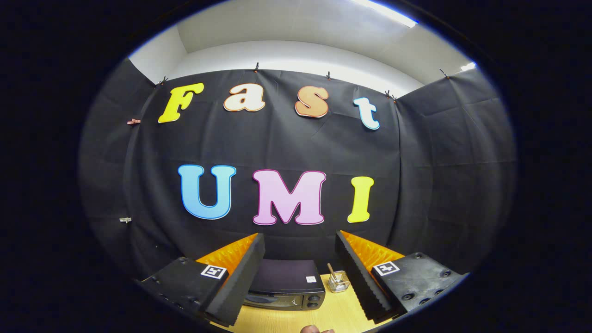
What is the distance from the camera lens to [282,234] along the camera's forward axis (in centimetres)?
68.2

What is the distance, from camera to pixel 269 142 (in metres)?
0.724

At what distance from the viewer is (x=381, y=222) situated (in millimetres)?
803

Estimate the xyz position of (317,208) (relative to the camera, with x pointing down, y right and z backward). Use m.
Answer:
(0.206, 0.086, -0.728)

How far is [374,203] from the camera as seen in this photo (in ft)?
2.631

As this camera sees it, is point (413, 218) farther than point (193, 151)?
Yes

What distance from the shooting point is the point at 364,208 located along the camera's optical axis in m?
0.784

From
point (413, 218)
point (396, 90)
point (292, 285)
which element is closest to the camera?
point (292, 285)

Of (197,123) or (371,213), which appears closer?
(197,123)

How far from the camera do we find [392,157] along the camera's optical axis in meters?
0.865

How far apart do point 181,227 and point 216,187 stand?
0.355m

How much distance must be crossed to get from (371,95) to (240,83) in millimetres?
911

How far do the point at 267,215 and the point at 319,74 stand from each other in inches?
43.10

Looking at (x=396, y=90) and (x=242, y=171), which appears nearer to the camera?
(x=242, y=171)

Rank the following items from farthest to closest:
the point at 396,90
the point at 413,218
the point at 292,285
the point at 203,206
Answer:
the point at 396,90 > the point at 413,218 > the point at 203,206 > the point at 292,285

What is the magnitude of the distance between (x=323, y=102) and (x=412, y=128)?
2.197 feet

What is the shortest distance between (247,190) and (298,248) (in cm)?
42.3

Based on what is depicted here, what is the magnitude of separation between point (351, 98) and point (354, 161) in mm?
501

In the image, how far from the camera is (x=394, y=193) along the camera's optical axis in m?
0.842

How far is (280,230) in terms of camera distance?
0.682 m

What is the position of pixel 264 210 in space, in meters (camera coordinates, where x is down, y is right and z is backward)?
(0.205, -0.166, -0.679)

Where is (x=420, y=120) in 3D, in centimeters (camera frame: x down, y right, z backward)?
(-41.5, 84.0, -74.9)

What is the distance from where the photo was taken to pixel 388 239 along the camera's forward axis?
811mm
